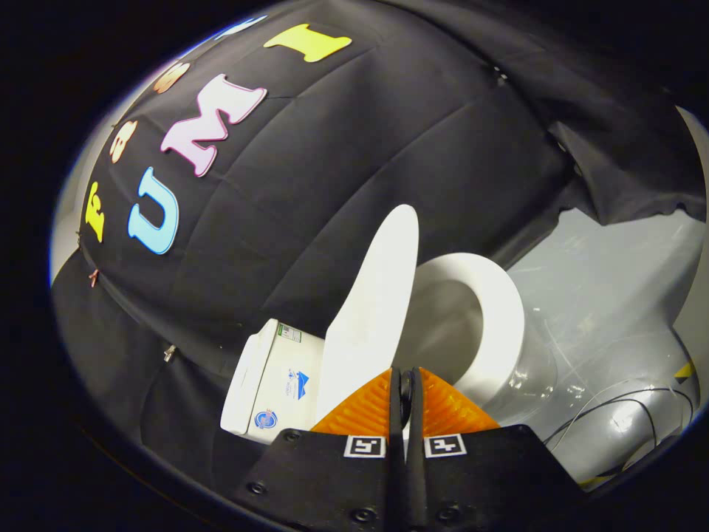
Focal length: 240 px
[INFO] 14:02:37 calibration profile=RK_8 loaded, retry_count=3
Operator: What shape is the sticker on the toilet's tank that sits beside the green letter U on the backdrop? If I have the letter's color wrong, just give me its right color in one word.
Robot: Blue
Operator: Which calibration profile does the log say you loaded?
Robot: The log says I loaded calibration profile RK_8.
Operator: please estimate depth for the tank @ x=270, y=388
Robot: 0.422 meters
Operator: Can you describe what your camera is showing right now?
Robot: A white toilet with its lid raised stands in front of a black fabric backdrop decorated with colorful letters, with my gripper's orange fingers in the foreground.
